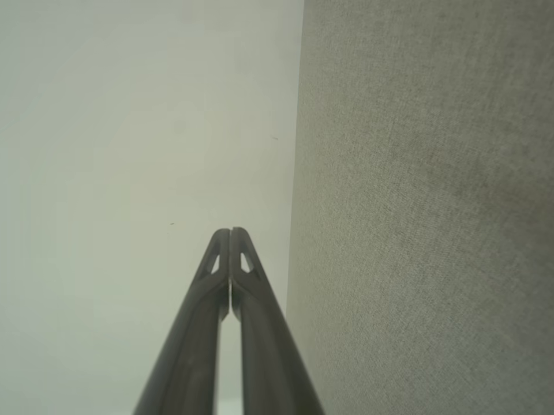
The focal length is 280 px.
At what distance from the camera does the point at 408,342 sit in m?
0.19

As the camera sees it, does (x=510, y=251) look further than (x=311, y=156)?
No

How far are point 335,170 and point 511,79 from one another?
0.549 ft

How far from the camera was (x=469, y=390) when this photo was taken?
14.5 cm

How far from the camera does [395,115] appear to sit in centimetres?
19.2

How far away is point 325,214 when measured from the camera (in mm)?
314

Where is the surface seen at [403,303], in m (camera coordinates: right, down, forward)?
(0.082, 0.063, 0.191)

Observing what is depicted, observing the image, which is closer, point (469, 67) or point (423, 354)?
point (469, 67)

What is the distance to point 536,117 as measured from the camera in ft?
0.38

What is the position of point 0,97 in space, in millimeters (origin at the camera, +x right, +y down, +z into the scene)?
(-406, -166, 372)

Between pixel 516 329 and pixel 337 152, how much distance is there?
0.628 feet

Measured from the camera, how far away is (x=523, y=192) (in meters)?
0.12

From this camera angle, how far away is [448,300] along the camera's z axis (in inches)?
6.17

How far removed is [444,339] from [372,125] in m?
0.15

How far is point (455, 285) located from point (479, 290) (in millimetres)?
13

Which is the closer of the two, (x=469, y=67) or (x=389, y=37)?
(x=469, y=67)

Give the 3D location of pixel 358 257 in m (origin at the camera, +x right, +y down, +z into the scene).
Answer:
(0.067, 0.042, 0.243)

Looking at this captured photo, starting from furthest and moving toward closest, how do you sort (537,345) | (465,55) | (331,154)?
(331,154), (465,55), (537,345)

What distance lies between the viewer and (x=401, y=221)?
0.623ft

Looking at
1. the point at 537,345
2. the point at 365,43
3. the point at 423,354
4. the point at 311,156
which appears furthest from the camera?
the point at 311,156

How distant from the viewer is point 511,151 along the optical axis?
125 mm

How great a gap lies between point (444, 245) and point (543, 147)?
0.06 meters

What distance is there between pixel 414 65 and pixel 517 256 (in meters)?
0.11
